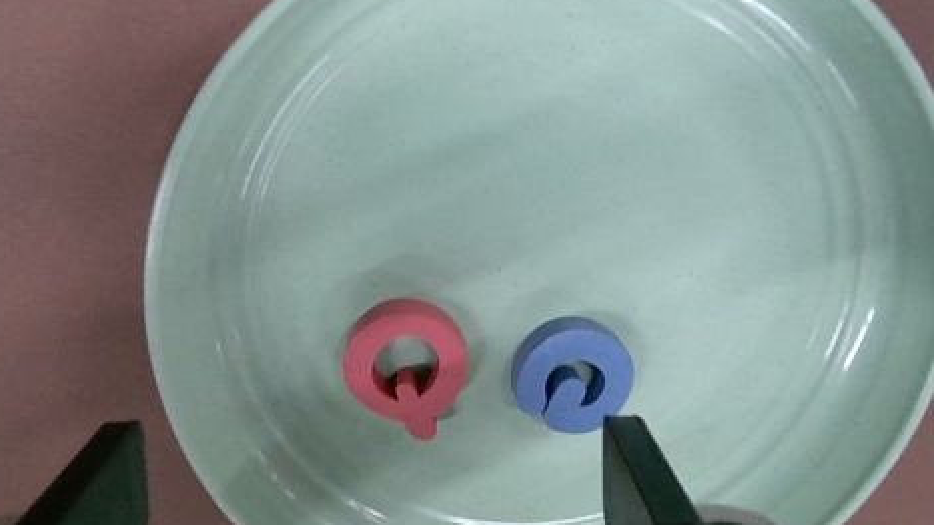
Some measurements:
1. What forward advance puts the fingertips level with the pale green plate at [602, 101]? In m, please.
Measured along the approach axis, the fingertips are short of the pale green plate at [602, 101] by 0.042 m.
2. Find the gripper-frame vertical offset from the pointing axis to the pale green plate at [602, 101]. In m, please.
The up/down move of the end effector in its own frame that lines it up with the pale green plate at [602, 101] is 0.068 m up.
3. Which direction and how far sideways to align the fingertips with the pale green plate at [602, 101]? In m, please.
The lateral shift required before the jaws line up with the pale green plate at [602, 101] is 0.056 m to the right.
